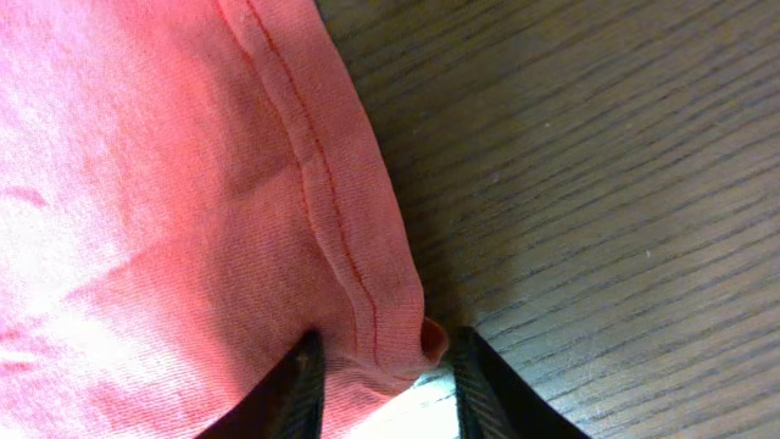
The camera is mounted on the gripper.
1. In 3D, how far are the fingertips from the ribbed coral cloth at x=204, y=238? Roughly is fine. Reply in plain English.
My estimate: 5 cm.
